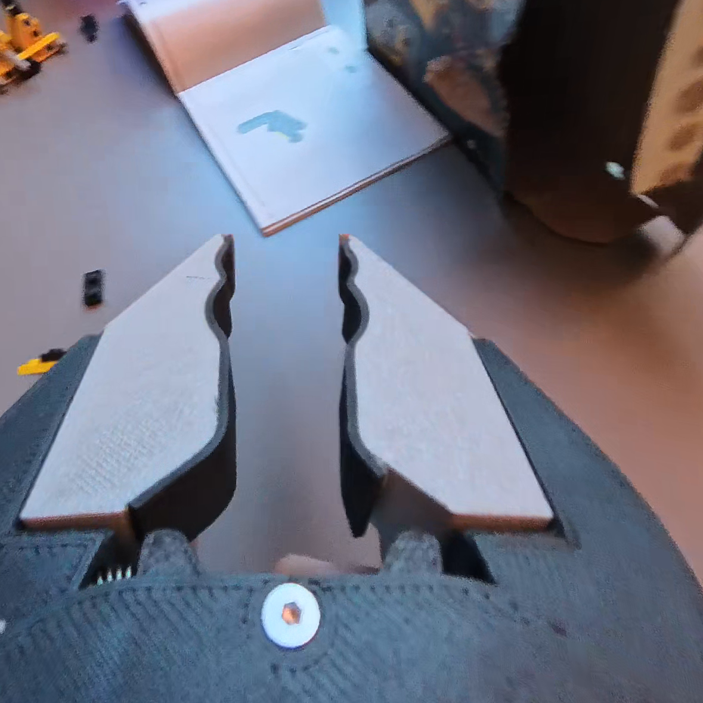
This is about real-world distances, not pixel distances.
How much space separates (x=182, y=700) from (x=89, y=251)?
0.210 meters

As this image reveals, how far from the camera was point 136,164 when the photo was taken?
230 mm

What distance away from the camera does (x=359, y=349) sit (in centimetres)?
9.3

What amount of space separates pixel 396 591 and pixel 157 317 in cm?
6.7

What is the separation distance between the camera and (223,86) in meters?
0.246

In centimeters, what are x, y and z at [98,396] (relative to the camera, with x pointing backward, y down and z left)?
(-7.7, 0.7, 4.3)

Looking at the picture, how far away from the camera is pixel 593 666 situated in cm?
5.5

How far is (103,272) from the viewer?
0.203 meters

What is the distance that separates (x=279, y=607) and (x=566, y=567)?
0.035 m

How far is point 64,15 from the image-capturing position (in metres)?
0.293

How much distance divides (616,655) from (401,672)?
0.024 metres

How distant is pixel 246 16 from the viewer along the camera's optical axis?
0.245 meters

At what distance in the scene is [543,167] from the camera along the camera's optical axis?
0.688 feet

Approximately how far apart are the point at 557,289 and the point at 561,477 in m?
0.132

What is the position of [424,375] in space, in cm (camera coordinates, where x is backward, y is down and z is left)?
(-9.0, 0.3, -1.2)

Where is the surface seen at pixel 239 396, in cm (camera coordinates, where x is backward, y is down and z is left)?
(-17.9, 1.5, 4.3)

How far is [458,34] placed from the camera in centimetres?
17.7
